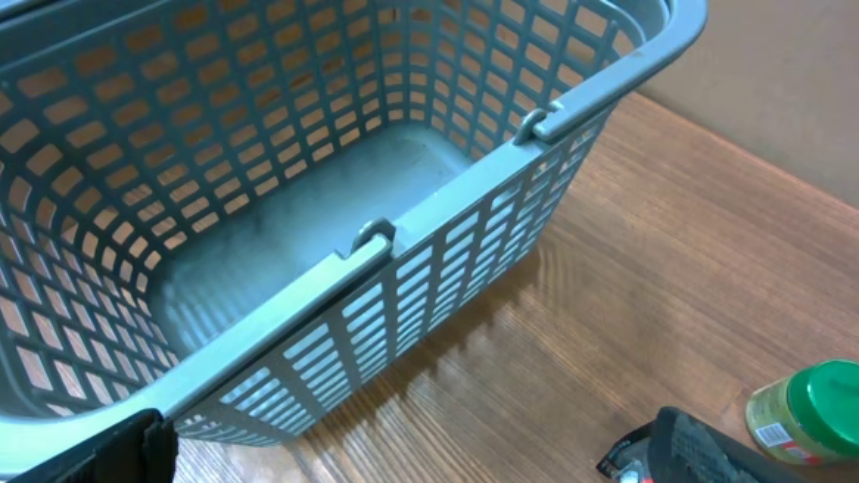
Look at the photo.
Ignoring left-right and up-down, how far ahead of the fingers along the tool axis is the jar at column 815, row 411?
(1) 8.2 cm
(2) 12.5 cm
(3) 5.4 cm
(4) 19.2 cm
4

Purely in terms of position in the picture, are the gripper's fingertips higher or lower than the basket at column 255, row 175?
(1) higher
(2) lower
2

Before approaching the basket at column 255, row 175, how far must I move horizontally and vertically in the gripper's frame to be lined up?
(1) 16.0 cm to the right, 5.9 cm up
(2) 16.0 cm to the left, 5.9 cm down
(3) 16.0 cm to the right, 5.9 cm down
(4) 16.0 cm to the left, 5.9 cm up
2

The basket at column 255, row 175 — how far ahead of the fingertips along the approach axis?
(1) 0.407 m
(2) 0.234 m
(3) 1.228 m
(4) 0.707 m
1

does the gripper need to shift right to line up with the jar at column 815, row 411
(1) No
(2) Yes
2

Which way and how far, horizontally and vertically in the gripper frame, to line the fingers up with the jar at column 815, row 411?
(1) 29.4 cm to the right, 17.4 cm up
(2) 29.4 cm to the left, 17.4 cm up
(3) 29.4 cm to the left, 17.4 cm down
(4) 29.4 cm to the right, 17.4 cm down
4

